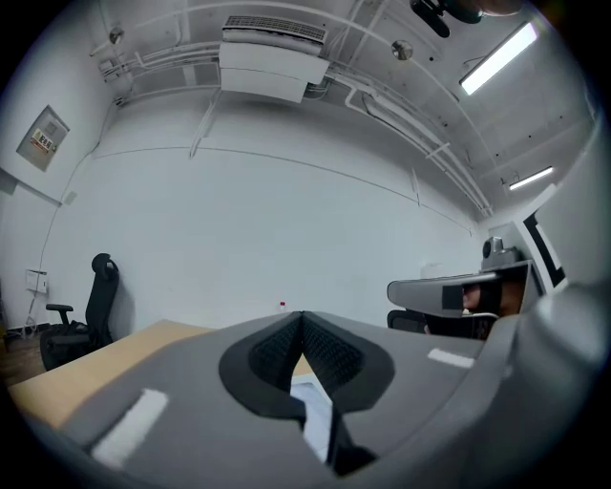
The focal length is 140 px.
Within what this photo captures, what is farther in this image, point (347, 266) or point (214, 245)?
point (347, 266)

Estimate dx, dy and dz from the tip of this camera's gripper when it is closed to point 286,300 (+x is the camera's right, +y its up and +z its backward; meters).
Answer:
(-0.118, -0.354, -0.854)

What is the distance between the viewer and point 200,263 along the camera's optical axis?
2.773 ft

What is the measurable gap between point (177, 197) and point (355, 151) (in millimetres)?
1854

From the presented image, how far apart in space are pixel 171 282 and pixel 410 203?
2.596 m

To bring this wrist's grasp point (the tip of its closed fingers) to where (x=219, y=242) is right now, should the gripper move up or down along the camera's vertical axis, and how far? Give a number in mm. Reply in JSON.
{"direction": "up", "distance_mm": 54}

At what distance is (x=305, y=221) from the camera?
111.5cm

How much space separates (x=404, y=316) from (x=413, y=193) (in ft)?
6.116

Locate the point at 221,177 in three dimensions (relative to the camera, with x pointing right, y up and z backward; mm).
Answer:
(-634, 513, -991)

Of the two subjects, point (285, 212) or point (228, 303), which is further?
point (285, 212)

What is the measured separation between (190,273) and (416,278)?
2169 mm

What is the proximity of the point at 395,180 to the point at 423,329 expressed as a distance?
1771mm

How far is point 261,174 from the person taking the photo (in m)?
1.089

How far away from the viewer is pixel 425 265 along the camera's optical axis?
1.485 metres

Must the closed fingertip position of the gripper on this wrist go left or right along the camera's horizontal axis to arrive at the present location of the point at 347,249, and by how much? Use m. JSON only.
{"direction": "right", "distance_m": 0.374}

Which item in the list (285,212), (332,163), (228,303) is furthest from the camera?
(332,163)

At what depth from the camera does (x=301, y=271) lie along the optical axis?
3.384ft

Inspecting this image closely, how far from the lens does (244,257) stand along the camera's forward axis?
3.081 ft

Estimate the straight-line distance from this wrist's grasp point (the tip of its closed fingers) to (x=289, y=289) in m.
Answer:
0.923

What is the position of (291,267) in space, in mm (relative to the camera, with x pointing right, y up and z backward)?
(-78, -184, -1017)

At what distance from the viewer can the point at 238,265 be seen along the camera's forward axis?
3.003 ft

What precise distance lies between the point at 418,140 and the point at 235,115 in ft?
7.277

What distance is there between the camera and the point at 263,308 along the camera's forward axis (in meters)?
0.910

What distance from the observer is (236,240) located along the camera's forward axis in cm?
94.3

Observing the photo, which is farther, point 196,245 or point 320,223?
point 320,223

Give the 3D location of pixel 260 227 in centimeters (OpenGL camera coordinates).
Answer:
(-30.5, 10.4, -100.7)

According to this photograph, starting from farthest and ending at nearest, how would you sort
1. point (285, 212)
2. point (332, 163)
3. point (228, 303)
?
point (332, 163) > point (285, 212) > point (228, 303)
